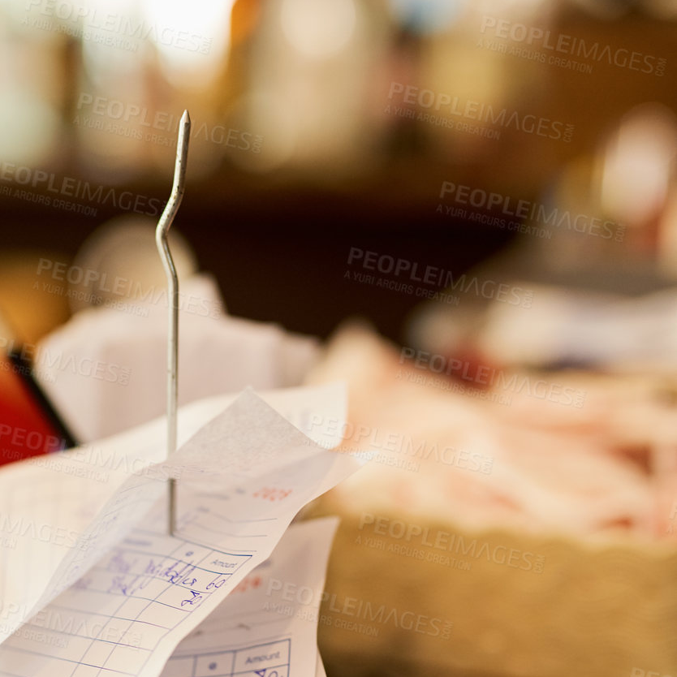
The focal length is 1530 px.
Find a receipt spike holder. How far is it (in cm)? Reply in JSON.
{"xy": [173, 305], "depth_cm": 38.8}
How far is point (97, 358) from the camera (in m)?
0.497
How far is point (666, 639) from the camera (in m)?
0.507
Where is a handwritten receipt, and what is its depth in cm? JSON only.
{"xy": [123, 610], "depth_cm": 38.6}
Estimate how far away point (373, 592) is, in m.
0.546
